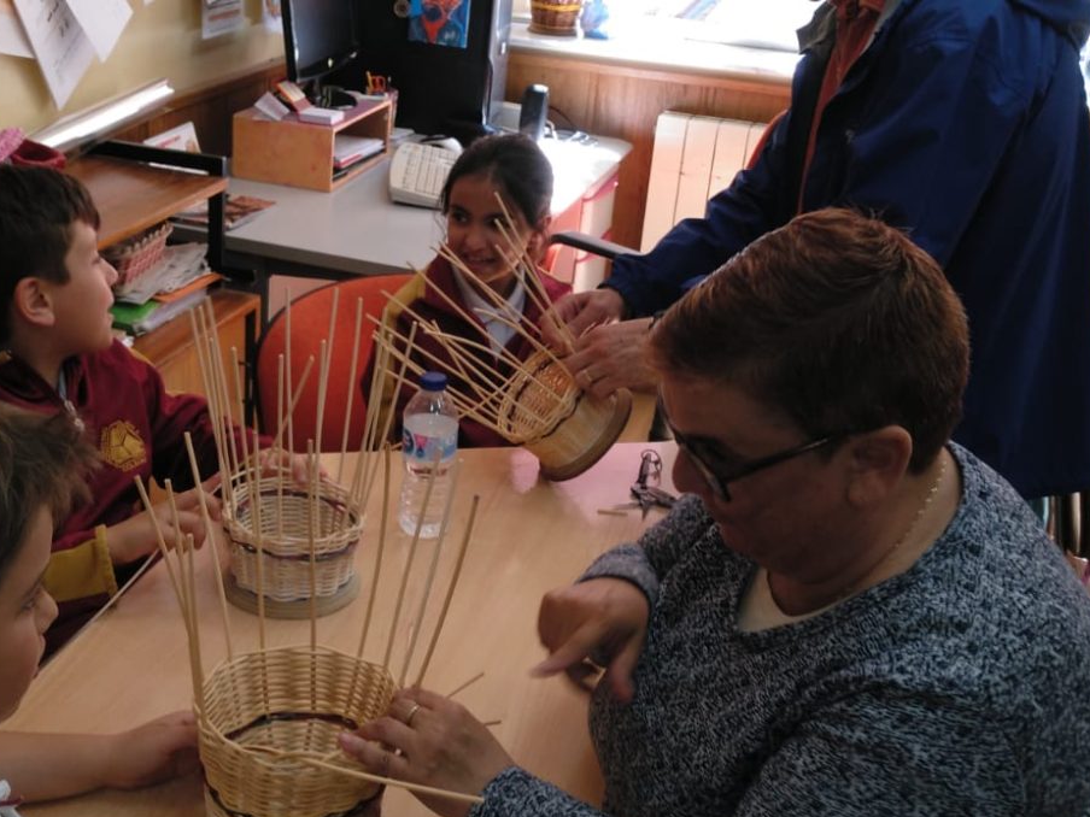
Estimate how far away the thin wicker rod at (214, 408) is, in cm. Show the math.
Opposite edges: (207, 301), (214, 495)
Real size ≈ 21.9 cm
Size in the image = √((214 − 207)² + (495 − 301)²) = 194 px
Focal length ≈ 1160 px
Distance = focal length × real size ÷ size in the image = 1160 × 21.9 ÷ 194 = 130.9 cm
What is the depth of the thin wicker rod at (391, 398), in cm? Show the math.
Opposite edges: (396, 318), (367, 449)
Real size ≈ 17.8 cm
Size in the image = √((396 − 367)² + (449 − 318)²) = 134 px
Distance = focal length × real size ÷ size in the image = 1160 × 17.8 ÷ 134 = 154.1 cm
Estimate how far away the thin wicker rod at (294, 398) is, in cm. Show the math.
Opposite edges: (290, 361), (285, 449)
Real size ≈ 10.8 cm
Size in the image = √((290 − 285)² + (449 − 361)²) = 88 px
Distance = focal length × real size ÷ size in the image = 1160 × 10.8 ÷ 88 = 142.4 cm
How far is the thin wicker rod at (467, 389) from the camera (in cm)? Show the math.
Opposite edges: (382, 390), (504, 390)
Real size ≈ 17.8 cm
Size in the image = 504 − 382 = 122 px
Distance = focal length × real size ÷ size in the image = 1160 × 17.8 ÷ 122 = 169.2 cm
